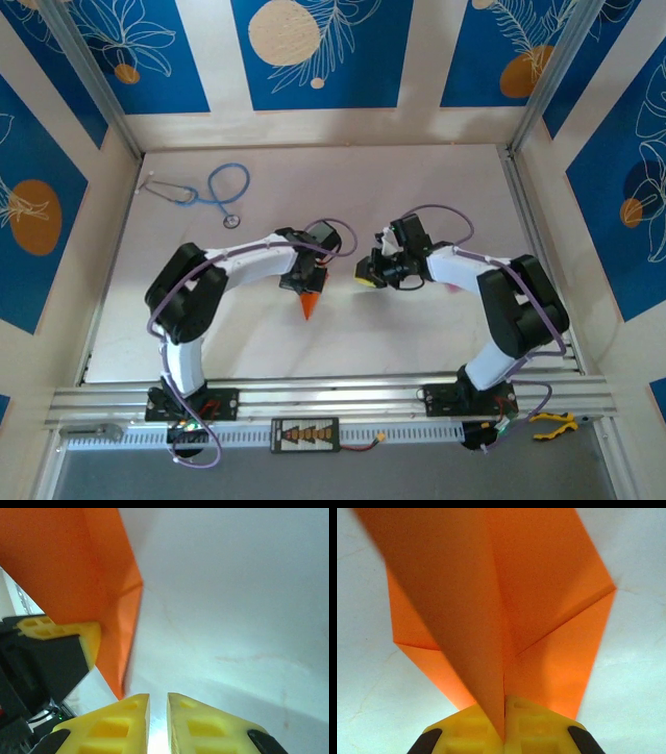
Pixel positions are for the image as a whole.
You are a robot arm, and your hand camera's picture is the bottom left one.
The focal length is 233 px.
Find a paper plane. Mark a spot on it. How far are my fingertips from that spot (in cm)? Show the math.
Where the fingertips would meet: at (158, 704), depth ≈ 9.4 cm
Paper plane: at (68, 569), depth ≈ 17.0 cm
Forward = object depth − fingertip depth = 17.0 − 9.4 = 7.6 cm
Right of the fingertips ≈ -6.5 cm
Down from the fingertips ≈ -7.3 cm
Distance = √(forward² + right² + down²) = √(7.6² + (-6.5)² + (-7.3)²) = 12.4 cm
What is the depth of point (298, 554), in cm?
8.3
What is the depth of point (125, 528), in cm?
15.3
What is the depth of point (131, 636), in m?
0.188
